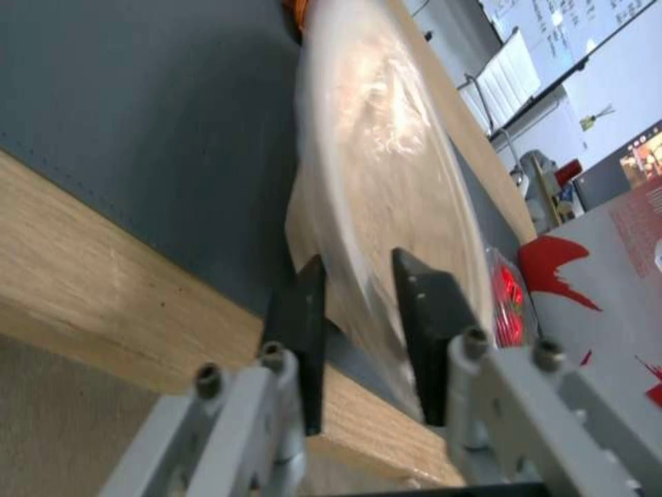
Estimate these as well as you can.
In terms of distance to the camera, between the point at [574, 112] and the point at [427, 119] the larger belongs to the point at [574, 112].
The estimated depth of the point at [660, 99] from the camera is 264 cm.
The point at [560, 106] sits 276 cm from the camera.
The point at [169, 146] and the point at [427, 119] sit about 16 cm from each other.
Looking through the camera, the point at [183, 342] is about 12 cm away.
For the point at [169, 146] versus the point at [371, 117], the deeper object is the point at [371, 117].
